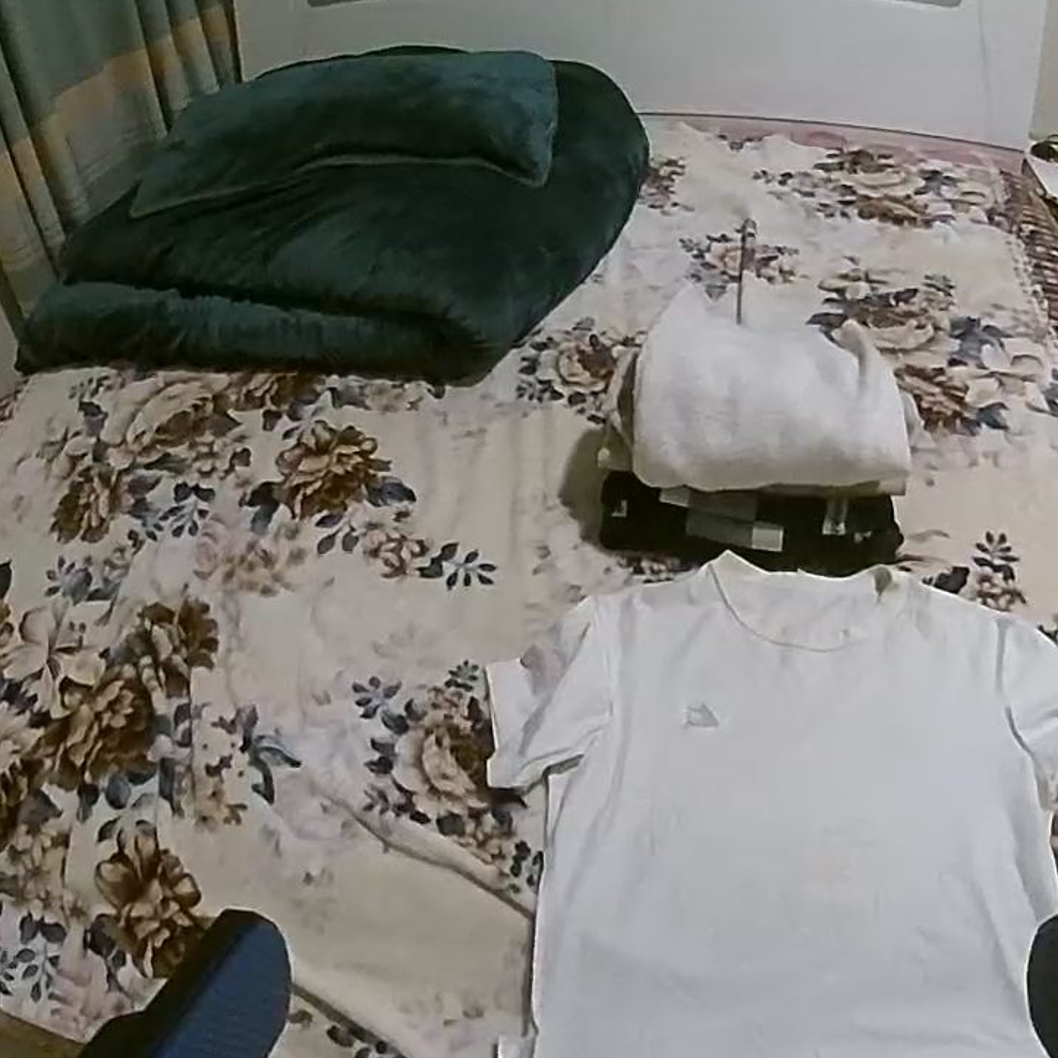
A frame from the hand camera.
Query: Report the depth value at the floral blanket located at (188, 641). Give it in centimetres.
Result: Maybe 85.5 cm.
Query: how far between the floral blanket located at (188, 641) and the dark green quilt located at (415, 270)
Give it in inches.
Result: About 21.1 in apart.
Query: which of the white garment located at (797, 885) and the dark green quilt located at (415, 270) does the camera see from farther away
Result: The dark green quilt is further away.
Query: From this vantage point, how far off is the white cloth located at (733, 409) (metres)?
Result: It's about 0.800 m away.
